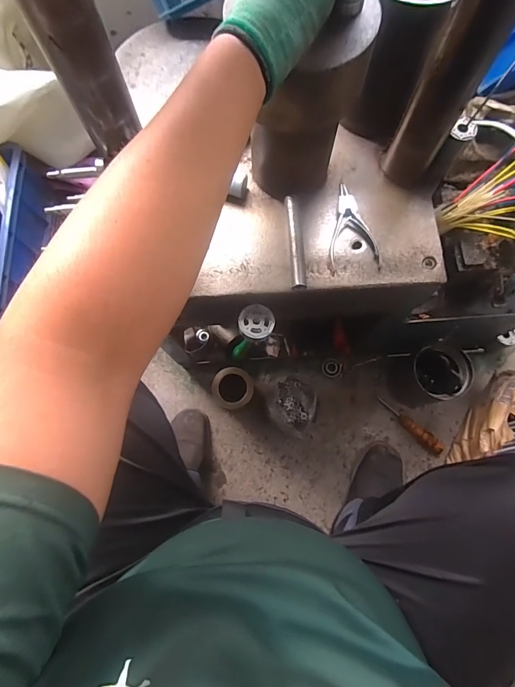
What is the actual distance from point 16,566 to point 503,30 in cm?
56.3

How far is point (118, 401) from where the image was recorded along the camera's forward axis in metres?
0.248

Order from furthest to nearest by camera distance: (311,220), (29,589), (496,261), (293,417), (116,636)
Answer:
(293,417) > (496,261) > (311,220) > (116,636) > (29,589)

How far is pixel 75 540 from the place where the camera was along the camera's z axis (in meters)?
0.205

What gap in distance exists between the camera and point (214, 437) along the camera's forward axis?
34.78 inches

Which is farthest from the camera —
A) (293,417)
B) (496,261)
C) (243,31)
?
(293,417)

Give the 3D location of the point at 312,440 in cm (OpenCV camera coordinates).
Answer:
(13.1, 23.0, 88.2)

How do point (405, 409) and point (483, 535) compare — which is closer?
point (483, 535)

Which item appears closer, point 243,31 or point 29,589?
point 29,589

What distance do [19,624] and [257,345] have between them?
75.0cm

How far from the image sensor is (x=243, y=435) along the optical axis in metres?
0.888

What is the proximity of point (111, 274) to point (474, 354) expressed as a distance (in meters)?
0.961

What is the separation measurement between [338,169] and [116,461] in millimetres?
507

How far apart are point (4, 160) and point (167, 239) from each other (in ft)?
2.474

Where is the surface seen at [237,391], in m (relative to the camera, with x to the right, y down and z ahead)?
(-0.041, 0.101, 0.783)

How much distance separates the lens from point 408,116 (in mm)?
471

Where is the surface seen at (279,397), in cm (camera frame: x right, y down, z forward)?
(5.4, 12.9, 89.1)

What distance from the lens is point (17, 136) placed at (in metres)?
0.757

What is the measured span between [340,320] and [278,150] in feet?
1.549

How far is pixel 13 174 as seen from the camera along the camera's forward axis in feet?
2.435

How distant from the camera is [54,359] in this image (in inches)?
8.21

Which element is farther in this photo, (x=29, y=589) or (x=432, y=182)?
(x=432, y=182)

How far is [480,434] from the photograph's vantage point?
760 mm
